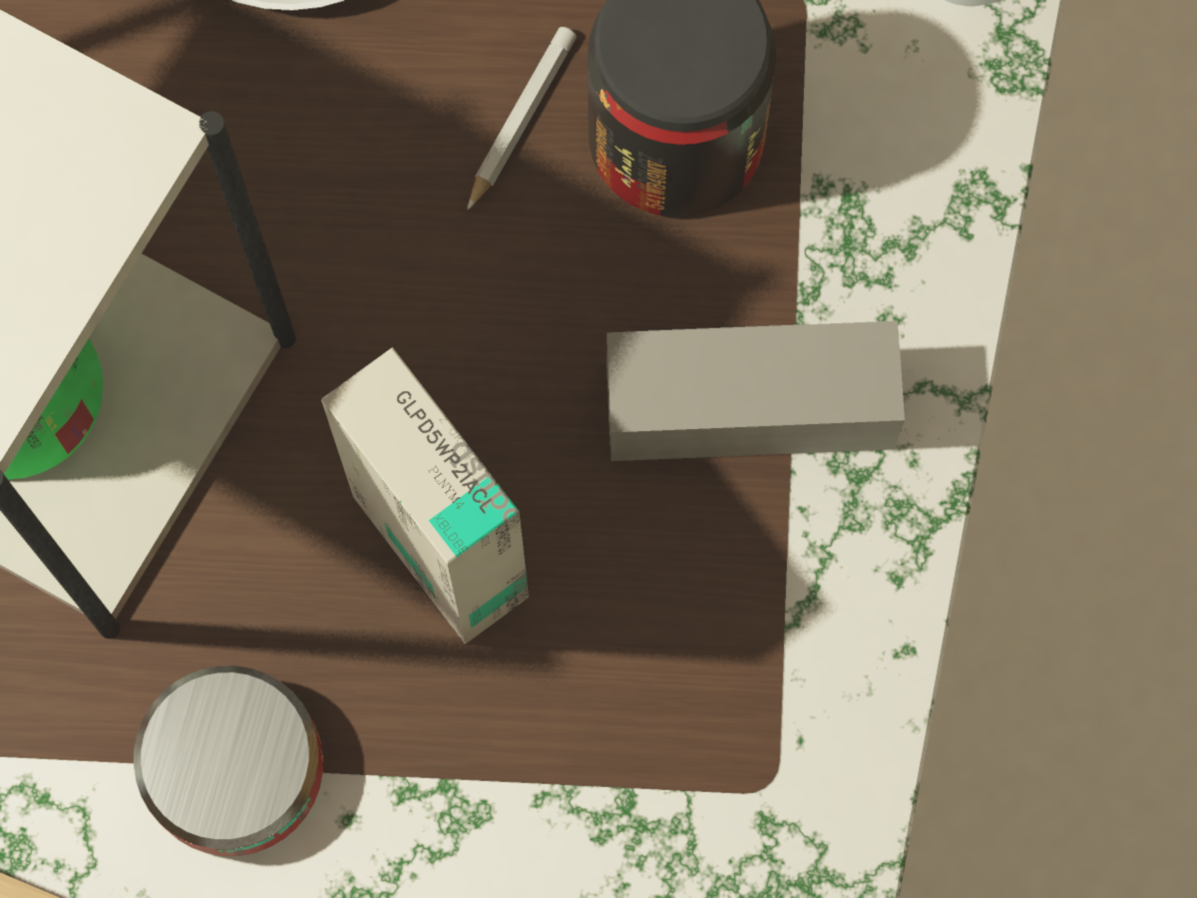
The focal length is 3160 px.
[request] Check which of the pencil at <522, 112> and the box at <429, 495> is farther from the camera.
[reply] The pencil
[request] The can at <228, 760> to the jar at <679, 100>, how far?
[reply] ~1.2 feet
[request] What is the distance between the camera and the jar at <679, 100>?
[reply] ~4.7 feet
[request] Work out which of point <473, 636> and point <59, 317> is closer to the camera.
[reply] Point <59, 317>
[request] the depth at the can at <228, 760>?
[reply] ~4.7 feet
[request] What's the depth of point <854, 605> in this frame?
[reply] ~4.9 feet
